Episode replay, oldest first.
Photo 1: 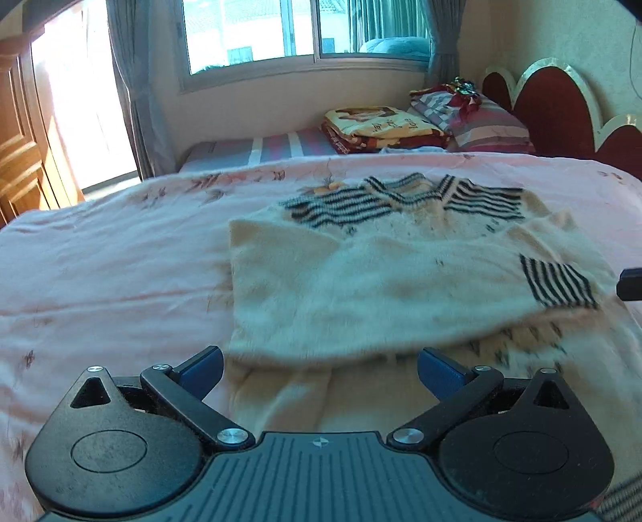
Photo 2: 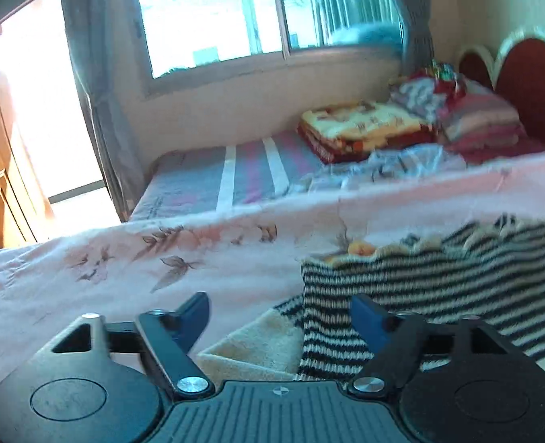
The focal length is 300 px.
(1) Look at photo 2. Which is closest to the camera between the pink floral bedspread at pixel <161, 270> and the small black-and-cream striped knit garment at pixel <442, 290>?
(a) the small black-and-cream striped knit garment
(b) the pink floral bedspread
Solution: a
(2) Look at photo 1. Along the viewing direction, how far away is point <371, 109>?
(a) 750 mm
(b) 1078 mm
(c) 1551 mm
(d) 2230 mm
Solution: c
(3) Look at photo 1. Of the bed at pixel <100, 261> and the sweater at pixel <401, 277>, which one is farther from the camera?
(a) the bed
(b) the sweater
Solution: a
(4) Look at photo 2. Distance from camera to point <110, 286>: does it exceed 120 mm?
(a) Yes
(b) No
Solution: a
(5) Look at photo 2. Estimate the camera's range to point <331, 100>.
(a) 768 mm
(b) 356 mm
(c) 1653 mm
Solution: c
